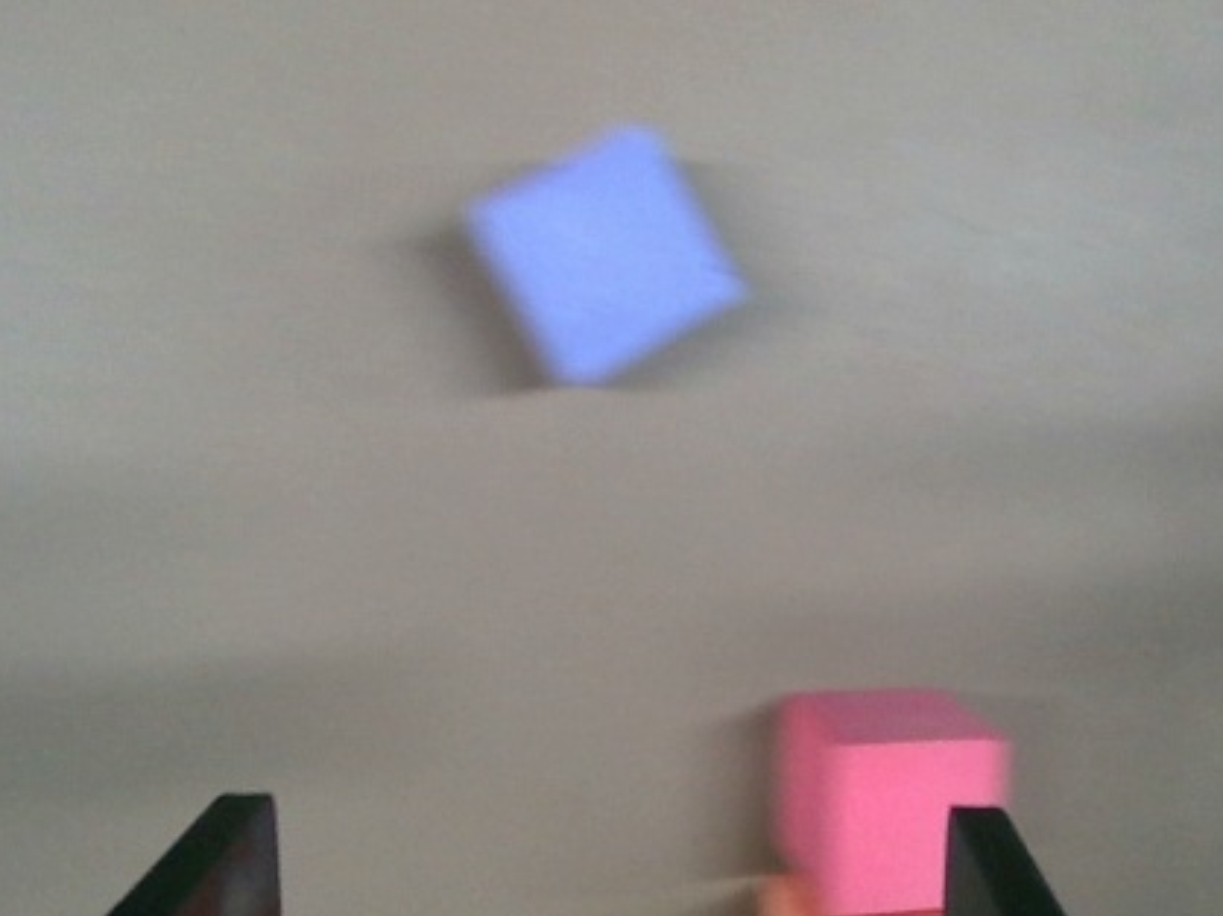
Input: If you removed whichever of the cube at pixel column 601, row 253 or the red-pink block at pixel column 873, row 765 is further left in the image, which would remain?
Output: The red-pink block
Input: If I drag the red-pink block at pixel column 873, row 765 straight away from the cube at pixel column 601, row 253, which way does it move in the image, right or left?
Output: Right
